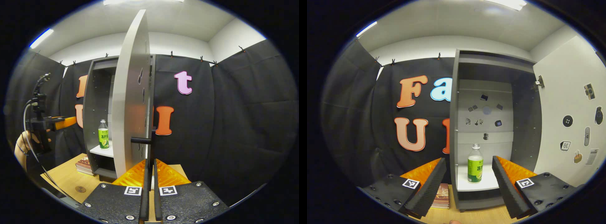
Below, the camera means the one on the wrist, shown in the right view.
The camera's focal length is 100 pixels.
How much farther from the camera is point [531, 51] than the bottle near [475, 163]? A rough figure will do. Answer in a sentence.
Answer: It's 87 cm farther away.
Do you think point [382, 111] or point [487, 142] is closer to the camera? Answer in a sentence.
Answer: Point [487, 142] sits closer.
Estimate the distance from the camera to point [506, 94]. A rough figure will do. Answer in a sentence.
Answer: It's about 59 cm away.
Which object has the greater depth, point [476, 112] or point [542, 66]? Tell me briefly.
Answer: Point [476, 112].
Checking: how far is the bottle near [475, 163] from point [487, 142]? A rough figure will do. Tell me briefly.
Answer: Best guess: 25 cm.
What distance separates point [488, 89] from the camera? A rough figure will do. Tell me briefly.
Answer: Estimated at 61 cm.
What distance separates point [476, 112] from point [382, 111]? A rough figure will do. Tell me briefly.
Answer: About 86 cm apart.
